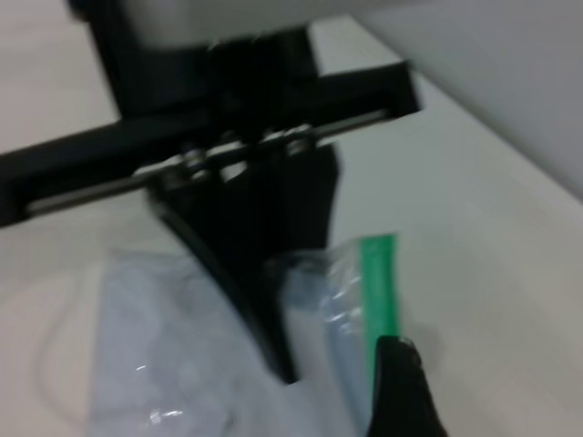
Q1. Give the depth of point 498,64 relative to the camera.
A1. Approximately 44 cm.

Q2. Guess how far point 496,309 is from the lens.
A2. It's about 33 cm away.

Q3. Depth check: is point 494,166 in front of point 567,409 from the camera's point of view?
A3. no

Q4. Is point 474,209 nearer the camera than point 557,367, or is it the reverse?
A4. That's point 557,367.

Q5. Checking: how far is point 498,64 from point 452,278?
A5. Looks like 20 cm.

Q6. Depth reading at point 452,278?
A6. Roughly 35 cm from the viewpoint.

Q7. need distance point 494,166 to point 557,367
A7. The distance is about 15 cm.

